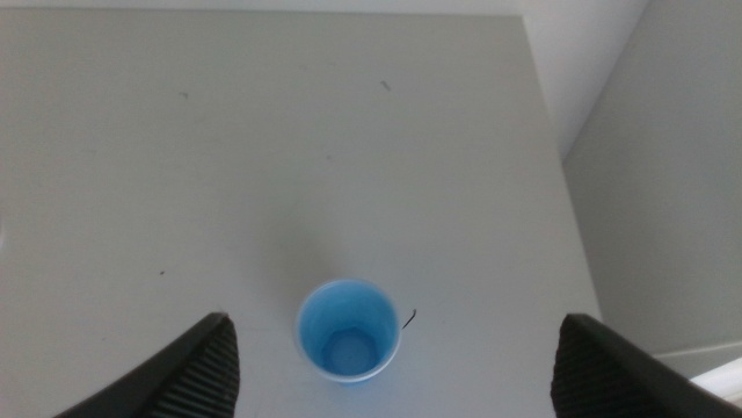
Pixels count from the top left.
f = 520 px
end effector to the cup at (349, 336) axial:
25.9 cm
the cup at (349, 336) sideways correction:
left by 2.3 cm
